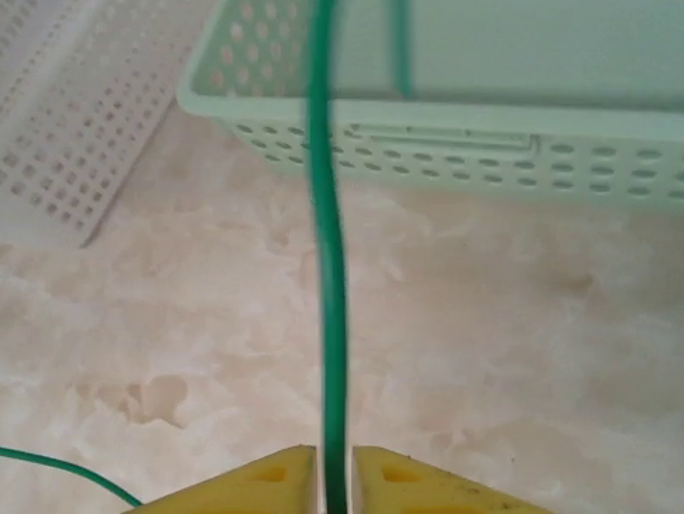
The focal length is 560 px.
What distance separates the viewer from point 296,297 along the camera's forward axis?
11.44 inches

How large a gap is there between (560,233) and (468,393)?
8.5cm

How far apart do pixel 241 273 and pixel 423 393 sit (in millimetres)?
121

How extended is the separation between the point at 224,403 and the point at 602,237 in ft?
0.65

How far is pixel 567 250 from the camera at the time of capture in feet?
0.83

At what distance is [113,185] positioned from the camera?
13.84 inches

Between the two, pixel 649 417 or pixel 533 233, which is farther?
pixel 533 233

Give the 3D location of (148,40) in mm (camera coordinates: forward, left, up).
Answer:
(331, 116, 130)

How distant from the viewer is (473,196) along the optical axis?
0.28m

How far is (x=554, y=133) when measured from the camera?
18.7cm

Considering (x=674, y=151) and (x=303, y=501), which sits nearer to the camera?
(x=303, y=501)

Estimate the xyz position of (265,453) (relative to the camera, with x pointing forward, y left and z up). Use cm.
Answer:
(26.2, 3.6, -9.4)

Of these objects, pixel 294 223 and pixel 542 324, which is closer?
pixel 542 324

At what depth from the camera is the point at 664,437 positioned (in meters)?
0.21

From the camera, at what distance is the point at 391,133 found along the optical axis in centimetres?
21.9

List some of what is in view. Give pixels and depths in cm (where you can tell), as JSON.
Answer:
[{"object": "green cable", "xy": [330, 271]}, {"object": "pale green basket", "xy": [516, 144], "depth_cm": 20.5}]

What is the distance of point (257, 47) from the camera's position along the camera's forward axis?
0.982ft

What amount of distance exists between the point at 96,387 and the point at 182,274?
0.08 meters
